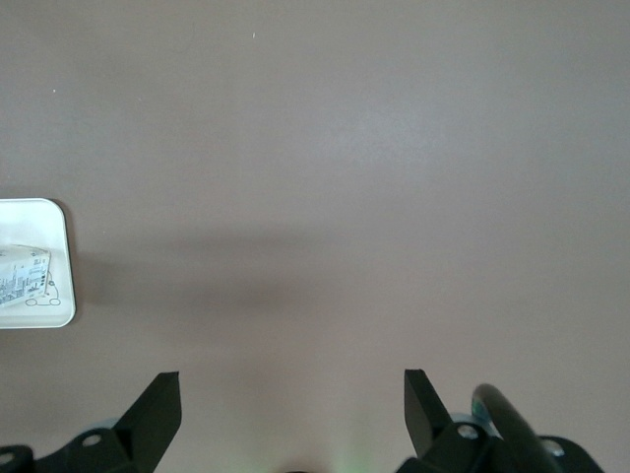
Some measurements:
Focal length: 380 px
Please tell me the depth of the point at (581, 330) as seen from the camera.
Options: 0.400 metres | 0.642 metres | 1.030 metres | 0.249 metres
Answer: 0.642 metres
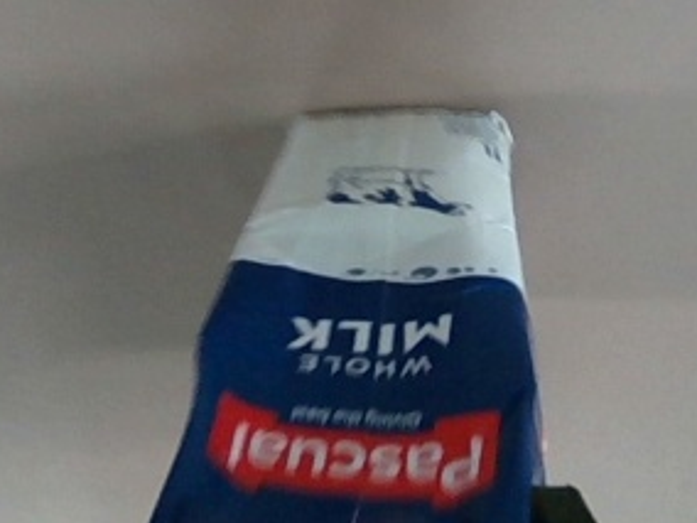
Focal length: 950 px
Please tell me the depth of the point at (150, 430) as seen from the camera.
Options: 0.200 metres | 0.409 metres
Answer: 0.409 metres
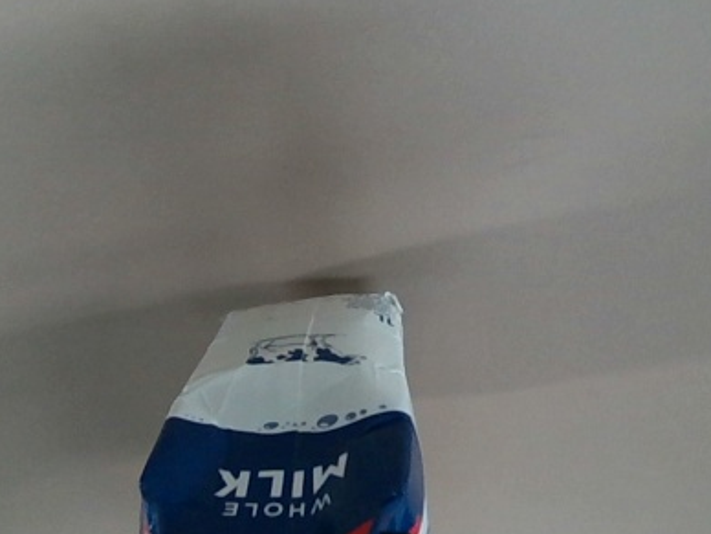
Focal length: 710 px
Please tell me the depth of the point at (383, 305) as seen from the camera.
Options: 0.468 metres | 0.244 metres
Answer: 0.244 metres
